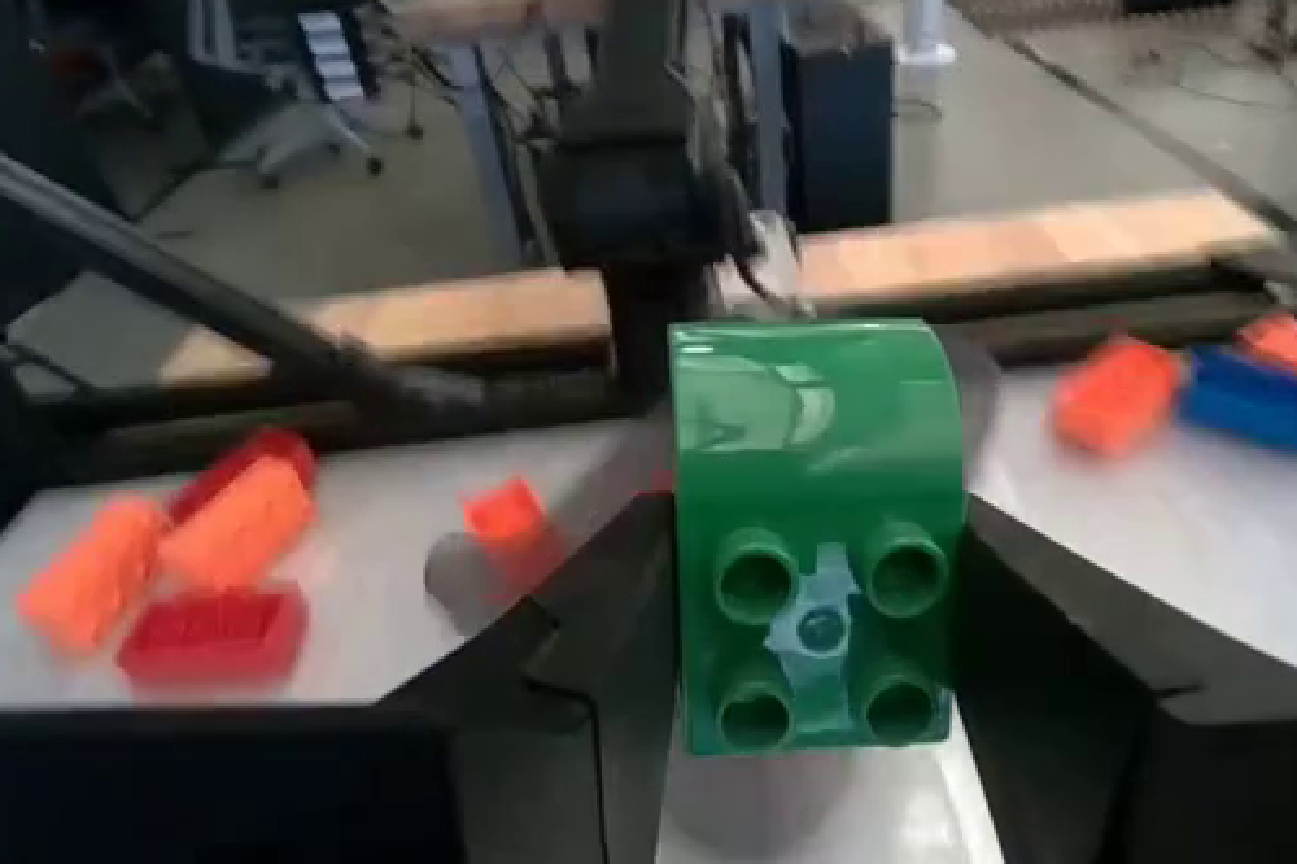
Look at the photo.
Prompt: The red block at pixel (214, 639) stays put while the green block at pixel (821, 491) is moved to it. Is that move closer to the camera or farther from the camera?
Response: farther

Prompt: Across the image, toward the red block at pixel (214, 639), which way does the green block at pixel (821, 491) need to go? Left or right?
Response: left

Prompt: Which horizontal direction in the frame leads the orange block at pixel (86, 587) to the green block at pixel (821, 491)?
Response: right

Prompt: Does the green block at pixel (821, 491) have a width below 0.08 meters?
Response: yep

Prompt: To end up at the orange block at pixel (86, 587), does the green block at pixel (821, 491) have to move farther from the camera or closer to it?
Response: farther

